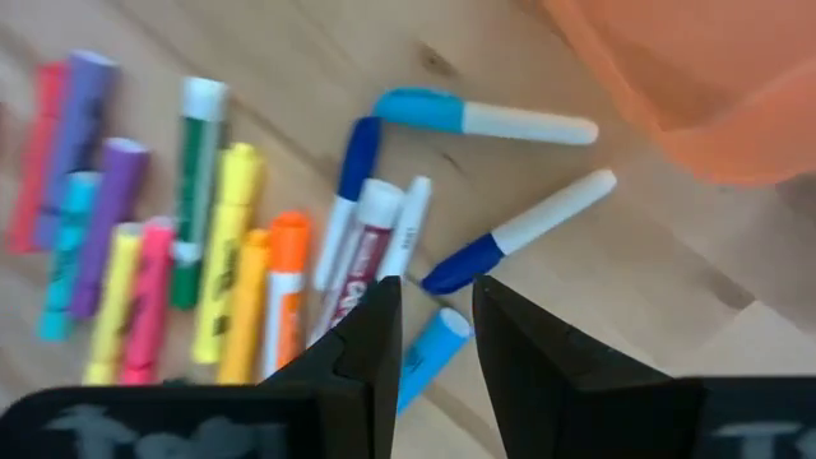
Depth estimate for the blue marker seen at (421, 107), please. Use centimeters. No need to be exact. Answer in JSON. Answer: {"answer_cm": 17}
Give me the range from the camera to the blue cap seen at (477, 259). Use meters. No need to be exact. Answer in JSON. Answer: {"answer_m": 0.17}
